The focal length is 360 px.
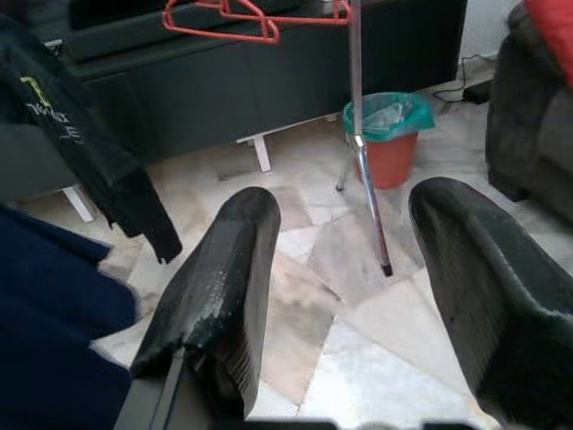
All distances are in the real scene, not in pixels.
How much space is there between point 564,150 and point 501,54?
11.96 inches

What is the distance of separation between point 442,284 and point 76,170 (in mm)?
887

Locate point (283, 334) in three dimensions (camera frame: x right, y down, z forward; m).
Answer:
(-0.011, 0.307, 0.883)

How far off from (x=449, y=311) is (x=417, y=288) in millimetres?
909

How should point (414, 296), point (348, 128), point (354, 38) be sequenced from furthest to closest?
point (348, 128)
point (414, 296)
point (354, 38)

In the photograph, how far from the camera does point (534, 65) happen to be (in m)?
0.86

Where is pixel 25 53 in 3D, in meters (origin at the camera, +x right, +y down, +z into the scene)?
(-0.456, -0.272, 0.619)

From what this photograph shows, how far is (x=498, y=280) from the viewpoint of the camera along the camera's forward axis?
2.41 inches

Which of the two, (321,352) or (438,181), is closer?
(438,181)

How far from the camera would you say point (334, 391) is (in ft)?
2.52

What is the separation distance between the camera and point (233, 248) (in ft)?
0.22

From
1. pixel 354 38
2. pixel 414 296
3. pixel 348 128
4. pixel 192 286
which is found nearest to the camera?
pixel 192 286

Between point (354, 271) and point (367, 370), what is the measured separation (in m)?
0.27

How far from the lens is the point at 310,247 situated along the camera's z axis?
1.08 m

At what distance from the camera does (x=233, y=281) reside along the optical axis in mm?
61

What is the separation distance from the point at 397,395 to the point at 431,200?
78.7 cm

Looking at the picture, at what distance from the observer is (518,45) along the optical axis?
2.903 feet

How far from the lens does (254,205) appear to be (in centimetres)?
8.2

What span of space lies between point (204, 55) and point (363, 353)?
34.74 inches

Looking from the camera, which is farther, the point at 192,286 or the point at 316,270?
the point at 316,270

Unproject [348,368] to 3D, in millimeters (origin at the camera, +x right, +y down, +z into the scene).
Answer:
(137, 355, 799)

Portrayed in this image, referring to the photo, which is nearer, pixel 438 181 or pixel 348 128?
pixel 438 181

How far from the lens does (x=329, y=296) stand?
3.101 feet
